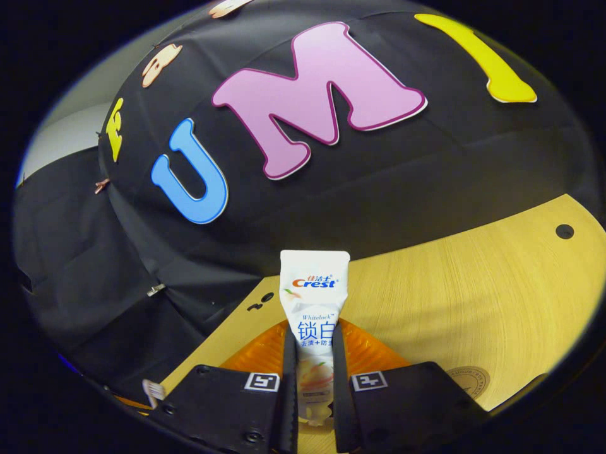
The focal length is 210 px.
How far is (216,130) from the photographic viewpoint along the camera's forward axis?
1.306 feet

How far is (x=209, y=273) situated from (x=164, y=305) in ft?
1.385

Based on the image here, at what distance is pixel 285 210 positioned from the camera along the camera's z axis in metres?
0.493

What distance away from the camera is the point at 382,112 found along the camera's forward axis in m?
0.285

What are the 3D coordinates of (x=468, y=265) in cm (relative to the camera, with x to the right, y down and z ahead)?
(31.7, 8.2, 28.6)

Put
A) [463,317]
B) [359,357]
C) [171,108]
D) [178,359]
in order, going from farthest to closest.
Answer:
[178,359] → [171,108] → [463,317] → [359,357]

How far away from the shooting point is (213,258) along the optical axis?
0.745 m

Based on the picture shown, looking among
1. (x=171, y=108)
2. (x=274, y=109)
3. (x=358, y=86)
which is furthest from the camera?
(x=171, y=108)

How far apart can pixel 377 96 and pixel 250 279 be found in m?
0.786

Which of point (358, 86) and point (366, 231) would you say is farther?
point (366, 231)

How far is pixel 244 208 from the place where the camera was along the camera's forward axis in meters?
0.523

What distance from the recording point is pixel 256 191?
0.475 meters

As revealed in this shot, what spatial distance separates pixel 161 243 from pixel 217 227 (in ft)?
1.372

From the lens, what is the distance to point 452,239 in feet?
1.248

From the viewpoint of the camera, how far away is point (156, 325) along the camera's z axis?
2.359 ft

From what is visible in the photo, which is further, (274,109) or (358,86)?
(274,109)

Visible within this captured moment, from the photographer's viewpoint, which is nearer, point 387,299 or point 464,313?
point 464,313

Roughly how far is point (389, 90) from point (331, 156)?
19.0 cm

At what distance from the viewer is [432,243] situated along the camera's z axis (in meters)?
0.417

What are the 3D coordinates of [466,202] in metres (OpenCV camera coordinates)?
(0.351, -0.063, 0.329)

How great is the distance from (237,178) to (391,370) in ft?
1.625

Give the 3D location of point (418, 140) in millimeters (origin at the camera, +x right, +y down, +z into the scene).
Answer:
(208, -181, 295)

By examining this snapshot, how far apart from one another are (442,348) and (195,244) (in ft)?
2.722
